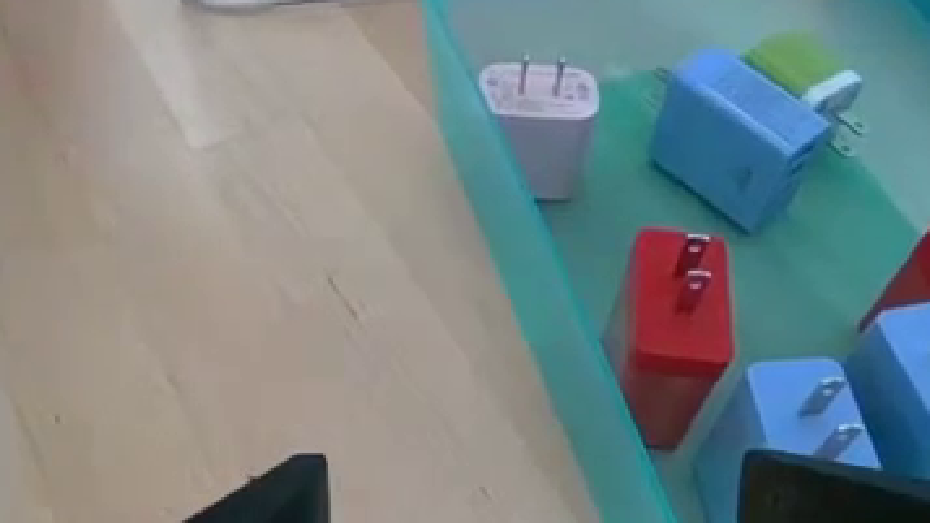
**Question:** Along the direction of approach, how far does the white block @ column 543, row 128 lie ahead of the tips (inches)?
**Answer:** around 8.5 inches

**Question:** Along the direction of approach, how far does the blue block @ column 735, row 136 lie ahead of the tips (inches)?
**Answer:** around 8.5 inches

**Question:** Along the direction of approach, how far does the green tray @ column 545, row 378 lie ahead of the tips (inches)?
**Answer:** around 6.9 inches

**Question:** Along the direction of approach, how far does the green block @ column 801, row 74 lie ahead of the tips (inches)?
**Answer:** around 10.1 inches

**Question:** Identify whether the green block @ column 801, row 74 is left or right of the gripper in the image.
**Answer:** right

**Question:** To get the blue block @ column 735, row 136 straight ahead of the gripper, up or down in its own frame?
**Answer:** up

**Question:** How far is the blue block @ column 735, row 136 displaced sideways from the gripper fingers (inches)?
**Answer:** right 3.4 inches

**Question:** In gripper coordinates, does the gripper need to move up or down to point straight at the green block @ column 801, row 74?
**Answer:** up

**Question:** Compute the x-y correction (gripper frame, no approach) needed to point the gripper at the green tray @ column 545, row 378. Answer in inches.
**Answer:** right 0.6 inches, then down 2.2 inches

